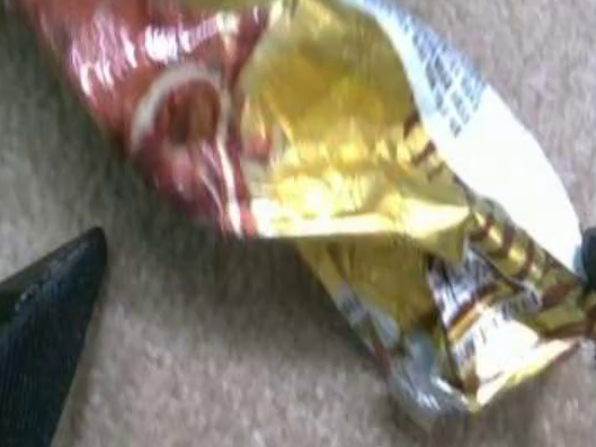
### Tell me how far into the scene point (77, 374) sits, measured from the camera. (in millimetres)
Approx. 121mm.

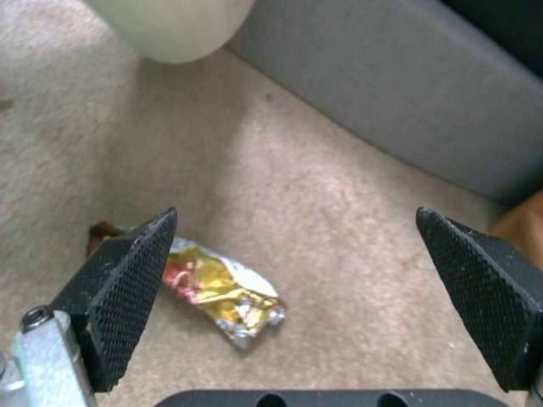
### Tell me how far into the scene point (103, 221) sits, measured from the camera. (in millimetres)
Approx. 297mm.

